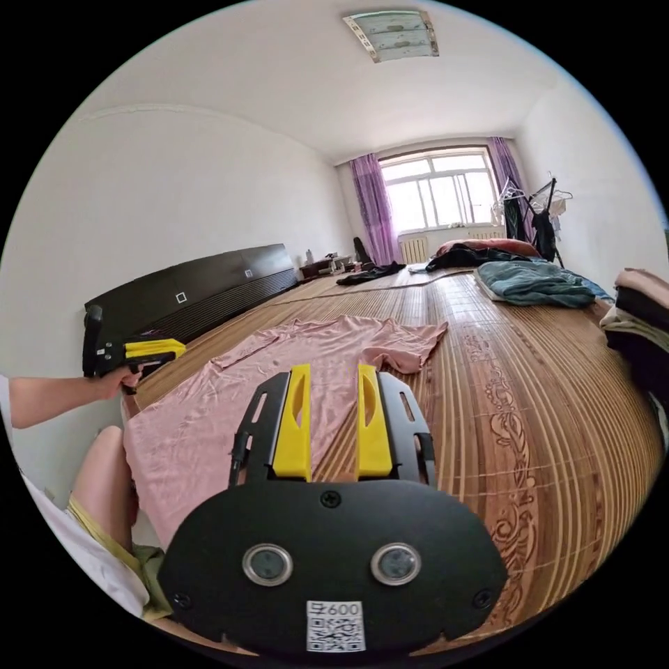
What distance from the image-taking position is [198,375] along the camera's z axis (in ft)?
1.897

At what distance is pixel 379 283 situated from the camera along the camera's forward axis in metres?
1.117

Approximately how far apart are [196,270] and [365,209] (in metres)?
3.593

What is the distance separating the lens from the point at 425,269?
1160 mm

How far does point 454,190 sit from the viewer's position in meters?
2.846

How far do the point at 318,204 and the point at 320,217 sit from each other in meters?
0.273

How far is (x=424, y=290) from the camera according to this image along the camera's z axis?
80.1cm

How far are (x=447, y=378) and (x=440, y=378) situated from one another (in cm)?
1.2

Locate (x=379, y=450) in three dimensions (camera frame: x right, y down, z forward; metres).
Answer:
(0.016, 0.039, 0.065)

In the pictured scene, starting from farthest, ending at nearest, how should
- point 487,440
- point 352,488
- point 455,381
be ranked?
1. point 455,381
2. point 487,440
3. point 352,488

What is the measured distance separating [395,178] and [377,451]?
4956 millimetres

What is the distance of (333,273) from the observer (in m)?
2.283

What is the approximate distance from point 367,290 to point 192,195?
1.958m

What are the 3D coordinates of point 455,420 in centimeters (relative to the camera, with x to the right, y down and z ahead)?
(16.4, 10.4, 22.8)

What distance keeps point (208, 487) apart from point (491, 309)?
761 mm

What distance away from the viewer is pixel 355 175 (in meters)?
3.338

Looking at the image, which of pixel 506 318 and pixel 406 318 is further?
pixel 406 318

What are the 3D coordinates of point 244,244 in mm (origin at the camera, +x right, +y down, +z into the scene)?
(-985, -1087, 1852)

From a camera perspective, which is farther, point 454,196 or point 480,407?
point 454,196

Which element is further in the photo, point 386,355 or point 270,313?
point 270,313

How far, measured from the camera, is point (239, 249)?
1781 mm

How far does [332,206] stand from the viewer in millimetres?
3312

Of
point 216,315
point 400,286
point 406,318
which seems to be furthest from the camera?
point 216,315
